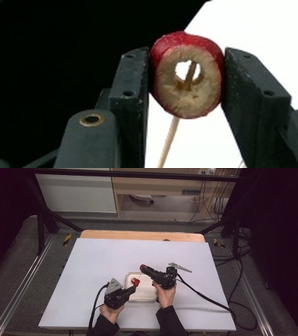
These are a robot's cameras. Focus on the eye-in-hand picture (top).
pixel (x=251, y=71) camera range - 8.2 centimeters
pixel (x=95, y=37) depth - 135.1 centimeters
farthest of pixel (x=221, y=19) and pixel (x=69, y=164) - pixel (x=221, y=19)
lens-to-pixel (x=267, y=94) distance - 7.3 centimeters
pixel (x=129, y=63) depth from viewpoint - 9.3 centimeters
